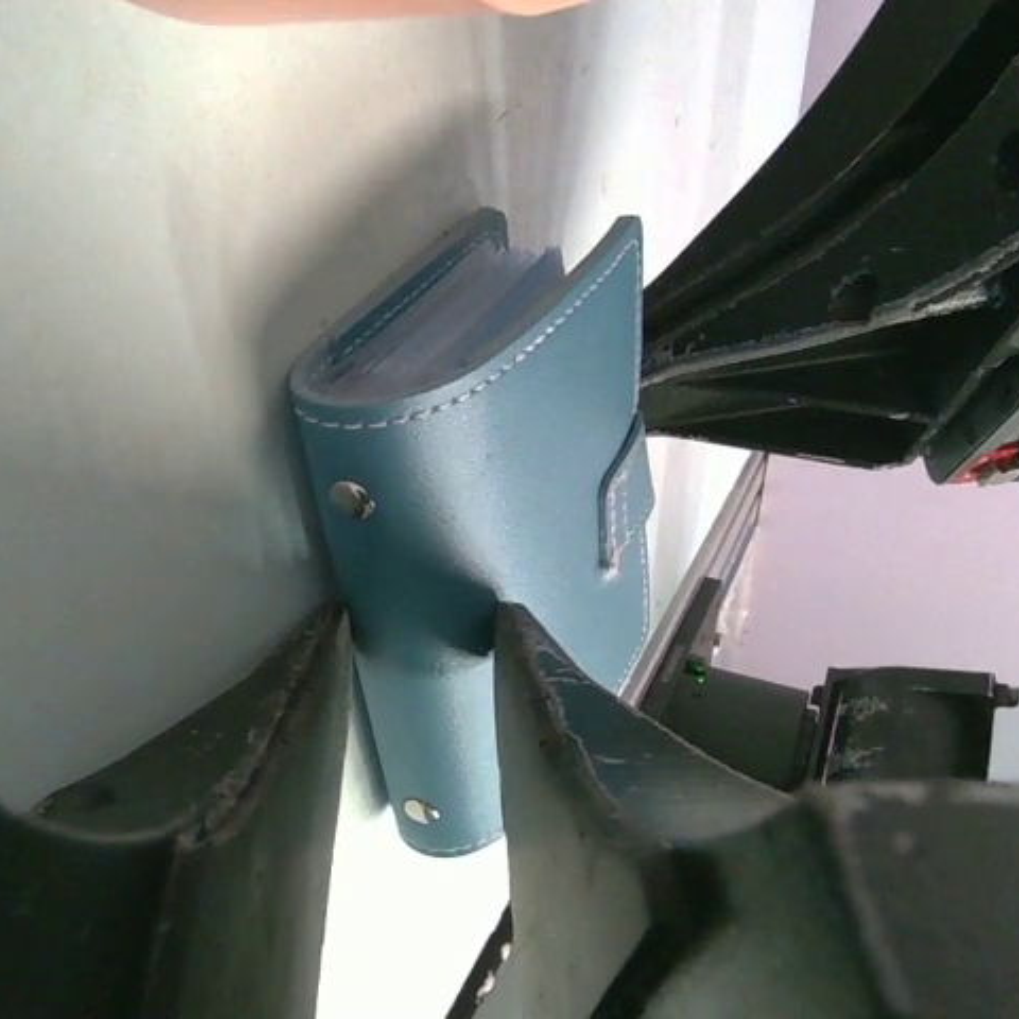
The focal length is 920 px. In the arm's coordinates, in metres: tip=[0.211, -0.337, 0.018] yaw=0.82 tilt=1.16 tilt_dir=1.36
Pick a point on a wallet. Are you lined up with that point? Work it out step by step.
Wallet: pixel (468, 387)
Where the gripper would land if it went straight down: (415, 621)
Error right in the image ≈ -0.006 m, after correcting for the viewing angle (in raw pixels, the point is right of the landing spot)
Error up in the image ≈ 0.041 m
Image right, in the arm's axes = (cos(yaw), sin(yaw)) = (cos(0.82), sin(0.82)) = (0.682, 0.731)
Image up, in the arm's axes = (-sin(yaw), cos(yaw)) = (-0.731, 0.682)
Move = error right × image right + error up × image up = -0.006 × (0.682, 0.731) + 0.041 × (-0.731, 0.682) = (-0.034, 0.024) m
Goal = tip + move = (0.211, -0.337) + (-0.034, 0.024) = (0.177, -0.313) m
Length of the move = √((-0.034)² + 0.024²) = 0.042 m
Lined up (within 0.02 m)? 0.042 ≥ 0.02, so no
